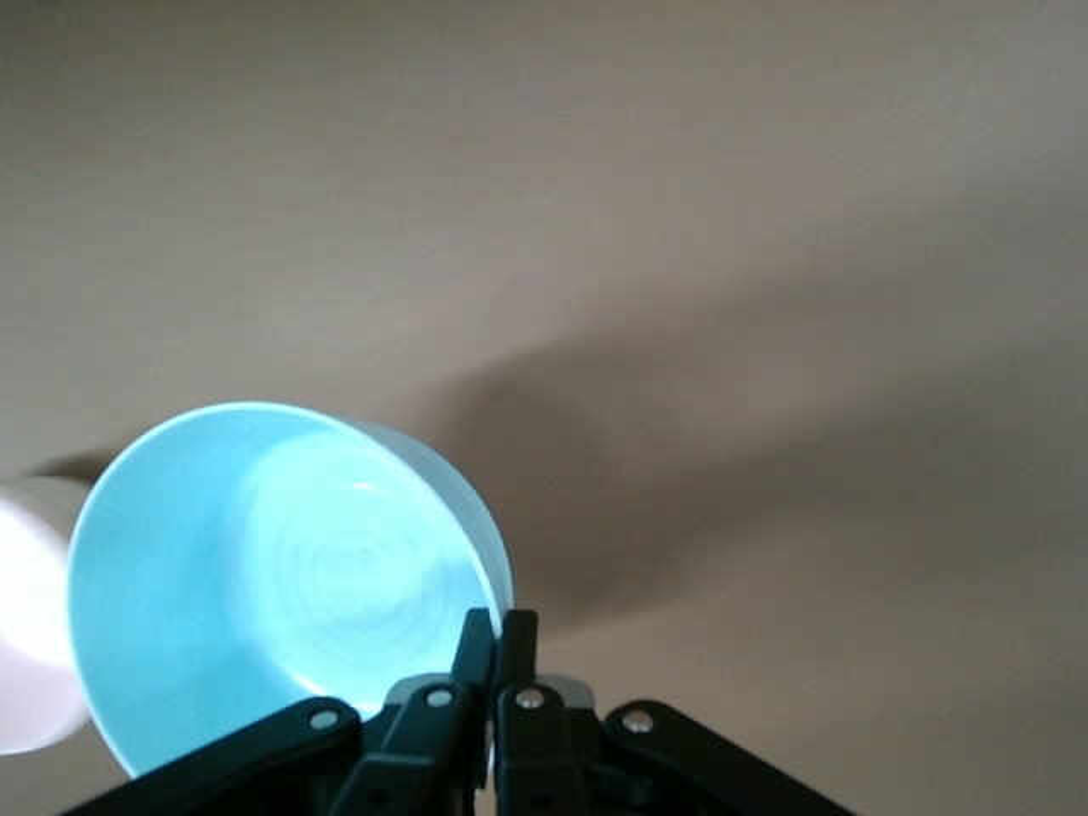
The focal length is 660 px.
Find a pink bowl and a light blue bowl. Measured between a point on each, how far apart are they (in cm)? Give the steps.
Pink bowl: pixel (26, 617), depth: about 26.4 cm
Light blue bowl: pixel (271, 578), depth: about 19.2 cm
Gap across the image: about 13.5 cm
Depth gap = 26.4 - 19.2 = 7.2 cm
Total distance = sqrt(gap across the image^2 + depth gap^2) = sqrt(13.5^2 + 7.2^2) = 15.3 cm
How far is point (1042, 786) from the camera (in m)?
0.276
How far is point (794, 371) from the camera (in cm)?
25.4
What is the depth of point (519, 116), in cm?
25.3
